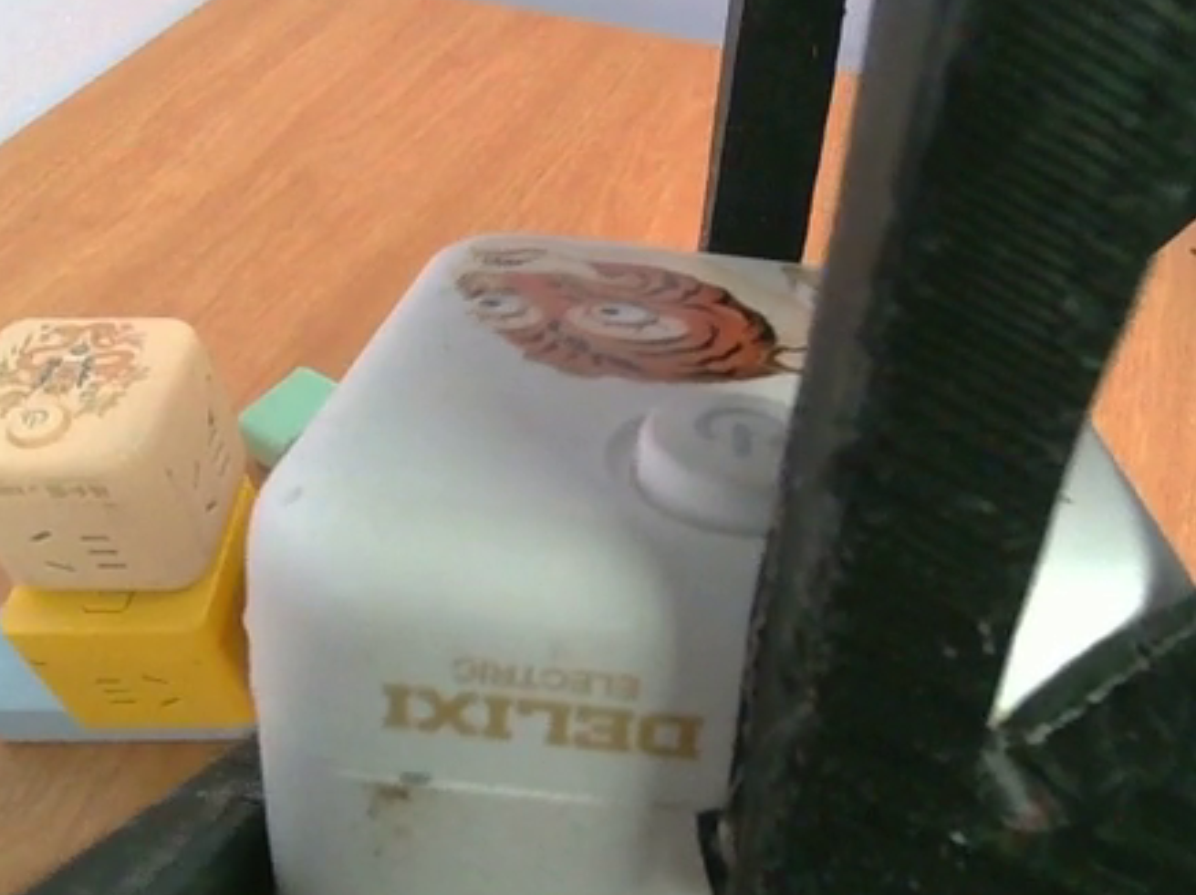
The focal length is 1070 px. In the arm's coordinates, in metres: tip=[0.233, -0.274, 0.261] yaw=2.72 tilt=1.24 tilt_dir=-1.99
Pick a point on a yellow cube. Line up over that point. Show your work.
Yellow cube: at (132, 658)
Going straight down, the gripper lands at: (674, 781)
Gap right in the image ≈ -0.157 m
Gap up in the image ≈ 0.117 m
Image right, in the arm's axes = (cos(yaw), sin(yaw)) = (cos(2.72), sin(2.72)) = (-0.912, 0.409)
Image up, in the arm's axes = (-sin(yaw), cos(yaw)) = (-0.409, -0.912)
Move = gap right · image right + gap up · image up = -0.157 · (-0.912, 0.409) + 0.117 · (-0.409, -0.912) = (0.095, -0.171) m
Goal = tip + move = (0.233, -0.274) + (0.095, -0.171) = (0.328, -0.445) m
Distance to move = √(0.095² + (-0.171)²) = 0.196 m
Lined up before moving (within 0.02 m)? 0.196 ≥ 0.02, so no
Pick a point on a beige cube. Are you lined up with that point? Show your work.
Beige cube: at (88, 450)
Going straight down, the gripper lands at: (674, 781)
Gap right in the image ≈ -0.147 m
Gap up in the image ≈ 0.132 m
Image right, in the arm's axes = (cos(yaw), sin(yaw)) = (cos(2.72), sin(2.72)) = (-0.912, 0.409)
Image up, in the arm's axes = (-sin(yaw), cos(yaw)) = (-0.409, -0.912)
Move = gap right · image right + gap up · image up = -0.147 · (-0.912, 0.409) + 0.132 · (-0.409, -0.912) = (0.080, -0.181) m
Goal = tip + move = (0.233, -0.274) + (0.080, -0.181) = (0.313, -0.455) m
Distance to move = √(0.080² + (-0.181)²) = 0.198 m
Lined up (within 0.02 m)? 0.198 ≥ 0.02, so no
